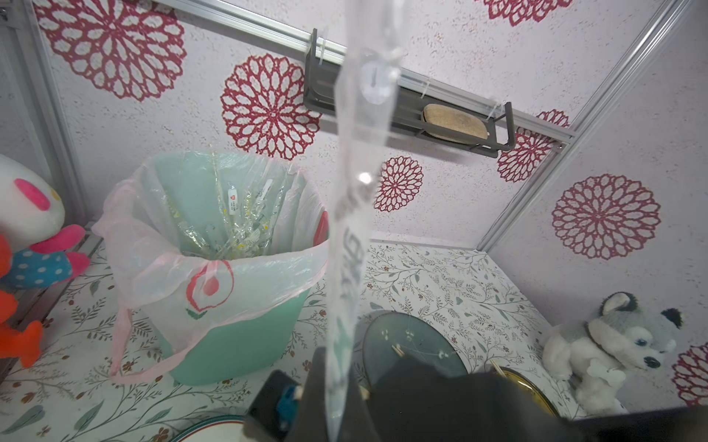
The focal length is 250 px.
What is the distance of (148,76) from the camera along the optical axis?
0.450m

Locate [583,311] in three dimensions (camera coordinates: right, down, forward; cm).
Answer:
(66.8, 23.6, 66.9)

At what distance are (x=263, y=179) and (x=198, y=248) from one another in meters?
0.139

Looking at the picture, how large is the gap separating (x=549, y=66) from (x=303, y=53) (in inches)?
22.71

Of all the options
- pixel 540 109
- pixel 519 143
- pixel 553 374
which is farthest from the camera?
pixel 519 143

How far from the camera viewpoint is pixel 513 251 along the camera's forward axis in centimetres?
86.2

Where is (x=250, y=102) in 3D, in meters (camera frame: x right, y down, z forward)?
(-0.177, -0.222, 0.507)

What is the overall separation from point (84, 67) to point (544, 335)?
3.772 feet

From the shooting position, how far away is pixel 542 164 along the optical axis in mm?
764

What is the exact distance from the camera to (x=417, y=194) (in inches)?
28.84

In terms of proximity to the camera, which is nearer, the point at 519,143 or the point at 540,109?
the point at 540,109

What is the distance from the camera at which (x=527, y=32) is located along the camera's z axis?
1.728ft

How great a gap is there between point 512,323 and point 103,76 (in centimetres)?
104.1

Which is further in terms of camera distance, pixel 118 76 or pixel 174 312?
pixel 118 76

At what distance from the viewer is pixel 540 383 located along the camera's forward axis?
542 millimetres

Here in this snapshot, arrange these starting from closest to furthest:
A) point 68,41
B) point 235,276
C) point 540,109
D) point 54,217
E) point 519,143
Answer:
point 235,276, point 54,217, point 68,41, point 540,109, point 519,143

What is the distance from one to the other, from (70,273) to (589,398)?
0.991 m

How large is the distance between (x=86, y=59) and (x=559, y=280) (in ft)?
3.942

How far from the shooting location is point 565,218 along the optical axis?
28.76 inches

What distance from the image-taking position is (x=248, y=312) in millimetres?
222

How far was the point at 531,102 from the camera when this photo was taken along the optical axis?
0.627m

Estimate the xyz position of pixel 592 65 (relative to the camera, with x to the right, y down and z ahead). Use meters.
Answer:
(0.625, -0.349, 0.604)
